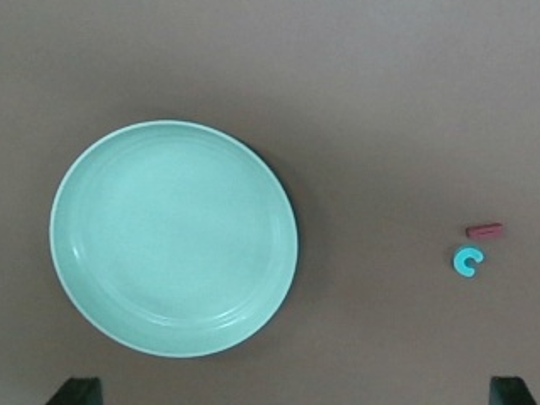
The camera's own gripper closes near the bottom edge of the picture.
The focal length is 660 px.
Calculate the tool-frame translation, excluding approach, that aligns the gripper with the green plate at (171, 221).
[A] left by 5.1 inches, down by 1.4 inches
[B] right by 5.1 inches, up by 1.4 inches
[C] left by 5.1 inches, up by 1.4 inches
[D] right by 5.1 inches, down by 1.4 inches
[A] left by 5.1 inches, down by 1.4 inches
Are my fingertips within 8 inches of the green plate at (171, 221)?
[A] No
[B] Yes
[A] No
